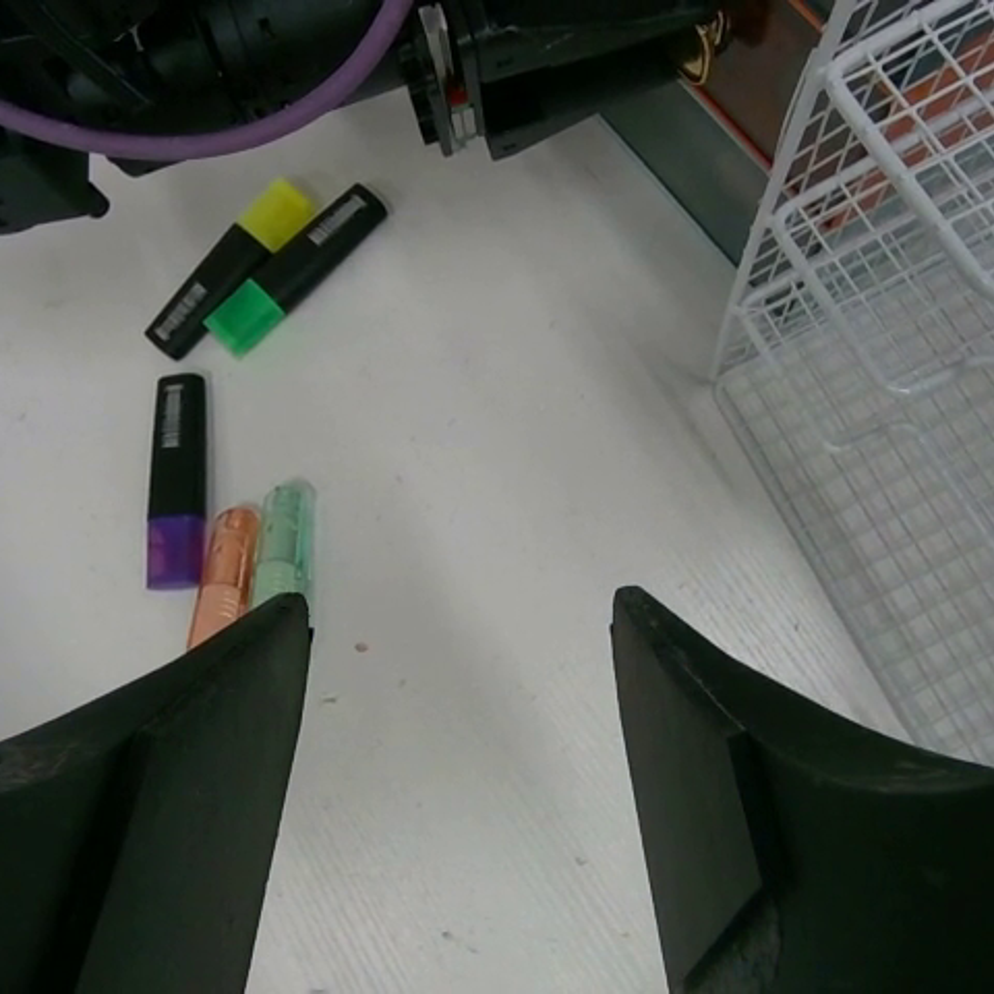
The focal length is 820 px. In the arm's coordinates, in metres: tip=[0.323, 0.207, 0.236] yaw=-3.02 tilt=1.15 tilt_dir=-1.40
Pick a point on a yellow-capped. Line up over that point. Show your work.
Yellow-capped: at (216, 270)
Where the gripper would land: (541, 677)
Error right in the picture ≈ -0.154 m
Error up in the picture ≈ 0.199 m
Picture right, in the arm's axes = (cos(yaw), sin(yaw)) = (cos(-3.02), sin(-3.02)) = (-0.993, -0.121)
Picture up, in the arm's axes = (-sin(yaw), cos(yaw)) = (0.121, -0.993)
Move = error right × picture right + error up × picture up = -0.154 × (-0.993, -0.121) + 0.199 × (0.121, -0.993) = (0.177, -0.179) m
Goal = tip + move = (0.323, 0.207) + (0.177, -0.179) = (0.500, 0.028) m
Length of the move = √(0.177² + (-0.179)²) = 0.252 m
Lined up already (within 0.02 m)? 0.252 ≥ 0.02, so no
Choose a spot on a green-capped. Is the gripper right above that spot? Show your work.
Green-capped: at (295, 266)
Where the gripper would land: (541, 677)
Error right in the picture ≈ -0.113 m
Error up in the picture ≈ 0.197 m
Picture right, in the arm's axes = (cos(yaw), sin(yaw)) = (cos(-3.02), sin(-3.02)) = (-0.993, -0.121)
Picture up, in the arm's axes = (-sin(yaw), cos(yaw)) = (0.121, -0.993)
Move = error right × picture right + error up × picture up = -0.113 × (-0.993, -0.121) + 0.197 × (0.121, -0.993) = (0.136, -0.182) m
Goal = tip + move = (0.323, 0.207) + (0.136, -0.182) = (0.459, 0.025) m
Length of the move = √(0.136² + (-0.182)²) = 0.227 m
Lined up (within 0.02 m)? 0.227 ≥ 0.02, so no
